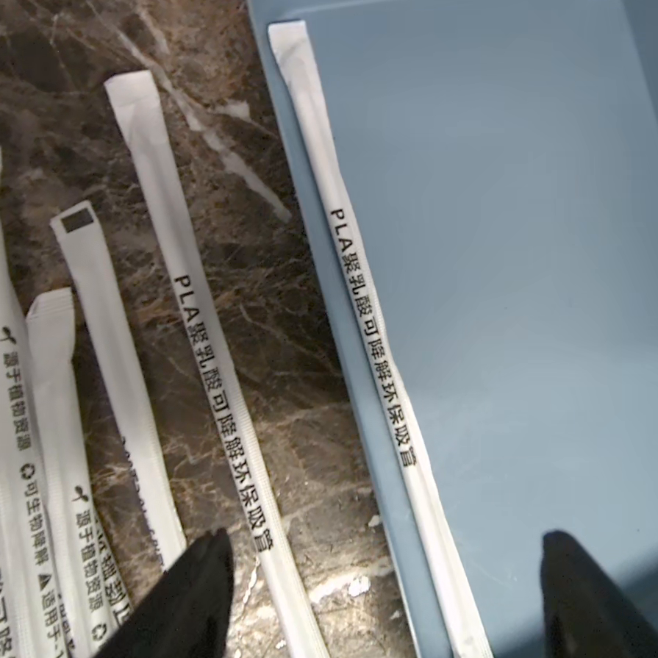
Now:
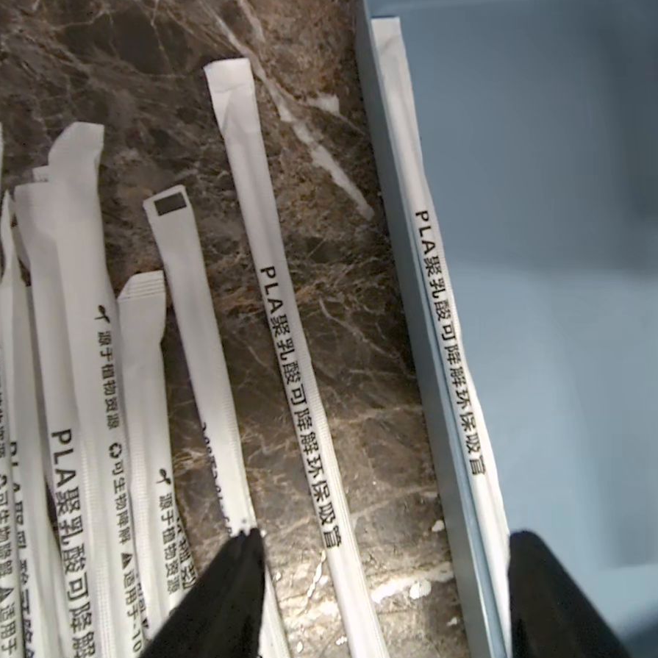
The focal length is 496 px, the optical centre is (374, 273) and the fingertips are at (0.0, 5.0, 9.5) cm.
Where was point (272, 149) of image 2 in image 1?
[182, 159]
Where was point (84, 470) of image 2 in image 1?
out of view
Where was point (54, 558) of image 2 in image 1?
out of view
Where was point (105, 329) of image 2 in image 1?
[11, 350]
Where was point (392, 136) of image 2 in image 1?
[301, 138]
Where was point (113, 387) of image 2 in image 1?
[23, 408]
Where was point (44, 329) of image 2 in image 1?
out of view
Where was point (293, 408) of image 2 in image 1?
[216, 415]
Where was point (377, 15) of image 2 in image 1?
[278, 20]
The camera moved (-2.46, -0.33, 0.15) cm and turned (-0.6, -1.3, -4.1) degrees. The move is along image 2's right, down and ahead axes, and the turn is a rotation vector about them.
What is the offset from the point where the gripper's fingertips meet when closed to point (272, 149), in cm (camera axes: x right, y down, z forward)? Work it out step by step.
Same point in image 1: (182, 159)
Lens distortion: small
Without the rotation = (182, 159) rotated by (0.6, 1.3, 4.1) degrees = (203, 142)
Parallax in x = 203 - 272 = -69 px
Pixels from centre = 203 - 374 = -171 px
Depth = (focal length × move right - pixels from centre × move ahead) / parallax = (496 × (-2.46) - (-171) × 0.15) / (-69) = (-1220.16 - (-25.65)) / (-69) = -1194.51 / (-69) = 17.3 cm
Right of the camera ≈ -3.5 cm
Down from the camera ≈ -4.0 cm
From the fingertips = (right, down, depth) - fingertips = (-3.5, -4.0, 17.3) - (0.0, 5.0, 9.5) = (-3.5, -9.0, 7.8) cm
Between the fingers? no
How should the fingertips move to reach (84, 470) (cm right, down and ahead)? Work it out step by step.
Same point in image 1: out of view, so can't triangulate
Depth ≈ 14.3 cm
Right of the camera ≈ -8.4 cm
Down from the camera ≈ 5.3 cm
From the fingertips = (right, down, depth) - fingertips = (-8.4, 5.3, 14.3) - (0.0, 5.0, 9.5) = (-8.4, 0.3, 4.8) cm
Between the fingers? no
